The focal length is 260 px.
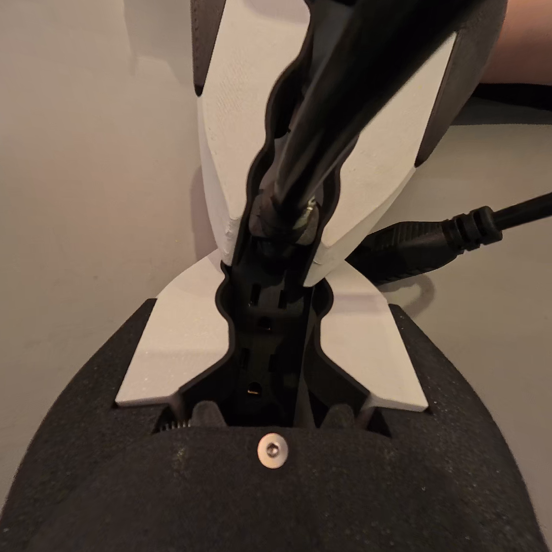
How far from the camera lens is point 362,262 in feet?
0.466

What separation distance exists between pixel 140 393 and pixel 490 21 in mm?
146

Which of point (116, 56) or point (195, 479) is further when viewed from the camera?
point (116, 56)

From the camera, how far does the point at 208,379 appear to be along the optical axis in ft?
0.221

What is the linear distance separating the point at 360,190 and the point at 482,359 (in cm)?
14.5

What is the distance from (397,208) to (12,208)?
0.778 feet

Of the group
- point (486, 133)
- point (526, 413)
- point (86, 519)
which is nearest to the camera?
point (86, 519)

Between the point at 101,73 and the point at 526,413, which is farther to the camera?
the point at 101,73

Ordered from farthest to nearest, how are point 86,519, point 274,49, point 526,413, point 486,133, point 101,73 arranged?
point 486,133
point 101,73
point 526,413
point 274,49
point 86,519

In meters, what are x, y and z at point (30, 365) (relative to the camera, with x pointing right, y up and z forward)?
(-0.123, -0.045, 0.132)

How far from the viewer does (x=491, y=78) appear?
0.607ft

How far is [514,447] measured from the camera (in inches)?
5.82

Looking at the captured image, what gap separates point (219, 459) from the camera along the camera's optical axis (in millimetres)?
49

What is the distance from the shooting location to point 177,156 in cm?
16.8

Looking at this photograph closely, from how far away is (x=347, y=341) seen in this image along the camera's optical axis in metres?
0.078

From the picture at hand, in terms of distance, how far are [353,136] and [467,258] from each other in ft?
0.563

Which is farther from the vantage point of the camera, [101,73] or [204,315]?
[101,73]

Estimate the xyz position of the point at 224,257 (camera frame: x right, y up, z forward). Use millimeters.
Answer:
(-19, 7, 94)

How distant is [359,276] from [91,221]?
15.3 cm

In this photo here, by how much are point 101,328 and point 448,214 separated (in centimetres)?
23.0

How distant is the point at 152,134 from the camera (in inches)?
6.68

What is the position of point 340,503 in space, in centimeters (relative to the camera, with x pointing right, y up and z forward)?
(1.1, -3.8, 4.4)

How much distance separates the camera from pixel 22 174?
0.154m
